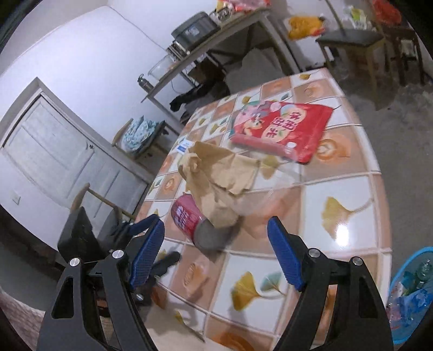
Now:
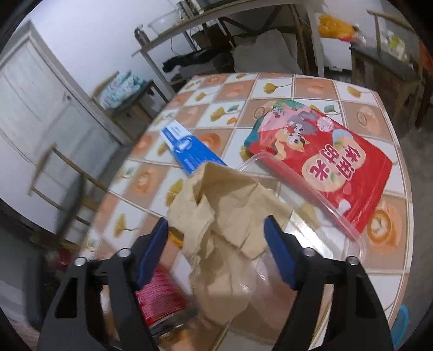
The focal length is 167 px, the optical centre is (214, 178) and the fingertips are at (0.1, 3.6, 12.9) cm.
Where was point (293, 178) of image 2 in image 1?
[256, 144]
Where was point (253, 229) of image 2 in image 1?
[236, 178]
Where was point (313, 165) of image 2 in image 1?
[267, 132]
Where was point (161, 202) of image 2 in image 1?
[182, 190]
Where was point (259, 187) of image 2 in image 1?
[236, 155]
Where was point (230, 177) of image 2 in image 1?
[215, 151]
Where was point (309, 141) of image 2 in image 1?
[264, 120]
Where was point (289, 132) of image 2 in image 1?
[253, 120]
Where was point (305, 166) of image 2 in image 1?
[263, 134]
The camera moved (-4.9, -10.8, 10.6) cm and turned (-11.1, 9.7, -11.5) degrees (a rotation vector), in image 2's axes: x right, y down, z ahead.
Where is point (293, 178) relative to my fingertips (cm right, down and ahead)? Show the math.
Same point in image 1: (256, 144)
Lens distortion: small
Without the rotation = (256, 144) rotated by (11.1, -9.7, 11.5) degrees = (238, 117)
Disparity in y = 117 - 178 = -61 px
Pixels from centre = 117 - 178 = -61 px
Depth = (focal length * move down - pixels from centre * move ahead) / disparity = (167 * (-10.8) - (-61) * 10.6) / (-61) = (-1803.6 - (-646.6)) / (-61) = -1157 / (-61) = 19.0 cm
Right of the camera ~ 9.8 cm
Down from the camera ~ 0.1 cm
From the fingertips = (right, down, depth) - fingertips = (9.8, 0.1, 19.0) - (0.1, 3.6, 12.9) = (9.7, -3.5, 6.1) cm
Between the fingers? no
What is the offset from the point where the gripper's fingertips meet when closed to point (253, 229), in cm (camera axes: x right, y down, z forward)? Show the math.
Same point in image 1: (236, 178)
Lens distortion: small
Without the rotation = (236, 178) rotated by (11.1, -9.7, 11.5) degrees = (211, 147)
Disparity in y = 147 - 229 = -82 px
Pixels from centre = 147 - 178 = -31 px
Depth = (focal length * move down - pixels from centre * move ahead) / disparity = (167 * (-10.8) - (-31) * 10.6) / (-82) = (-1803.6 - (-328.6)) / (-82) = -1475 / (-82) = 18.0 cm
Right of the camera ~ 4.4 cm
Down from the camera ~ 5.8 cm
From the fingertips = (right, down, depth) - fingertips = (4.4, 5.8, 18.0) - (0.1, 3.6, 12.9) = (4.3, 2.2, 5.1) cm
Between the fingers? no
